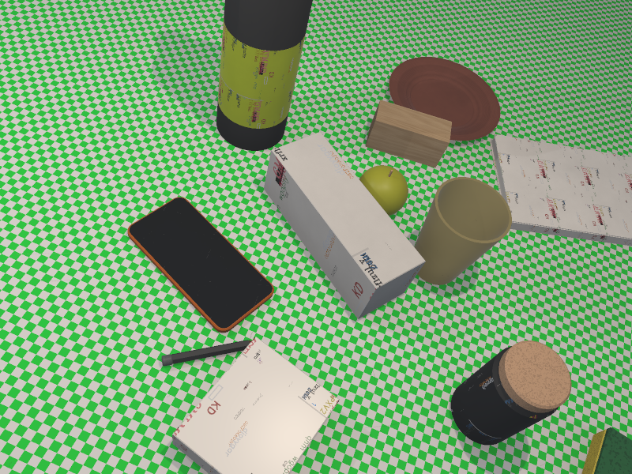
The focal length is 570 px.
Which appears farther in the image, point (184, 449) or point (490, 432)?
point (490, 432)

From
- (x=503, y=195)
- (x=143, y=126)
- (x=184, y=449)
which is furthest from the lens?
(x=503, y=195)

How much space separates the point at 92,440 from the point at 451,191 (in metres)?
0.424

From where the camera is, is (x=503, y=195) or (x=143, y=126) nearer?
(x=143, y=126)

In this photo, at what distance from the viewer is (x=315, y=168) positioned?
0.624 m

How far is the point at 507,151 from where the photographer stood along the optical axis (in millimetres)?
783

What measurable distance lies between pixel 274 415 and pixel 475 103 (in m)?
0.555

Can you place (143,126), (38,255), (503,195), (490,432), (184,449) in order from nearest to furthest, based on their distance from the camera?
(184,449)
(490,432)
(38,255)
(143,126)
(503,195)

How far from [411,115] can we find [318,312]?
0.291 m

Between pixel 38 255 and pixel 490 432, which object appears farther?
pixel 38 255

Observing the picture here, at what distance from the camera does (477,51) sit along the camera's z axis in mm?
918

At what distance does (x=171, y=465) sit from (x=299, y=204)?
0.286 m

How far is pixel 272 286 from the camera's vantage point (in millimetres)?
607

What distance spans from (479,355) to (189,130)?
1.422ft

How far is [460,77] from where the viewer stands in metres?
0.857

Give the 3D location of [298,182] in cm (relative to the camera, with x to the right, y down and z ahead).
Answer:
(-1.9, -5.8, 60.9)

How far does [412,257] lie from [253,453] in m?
0.243

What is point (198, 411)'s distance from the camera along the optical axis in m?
0.497

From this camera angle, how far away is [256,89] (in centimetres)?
63.1

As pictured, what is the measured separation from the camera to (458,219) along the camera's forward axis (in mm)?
650

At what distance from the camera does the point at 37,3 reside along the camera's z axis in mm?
782

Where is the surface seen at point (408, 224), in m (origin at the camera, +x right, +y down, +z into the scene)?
(0.112, -0.015, 0.699)

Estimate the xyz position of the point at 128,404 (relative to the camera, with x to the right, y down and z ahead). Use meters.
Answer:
(-0.171, 0.152, 0.522)
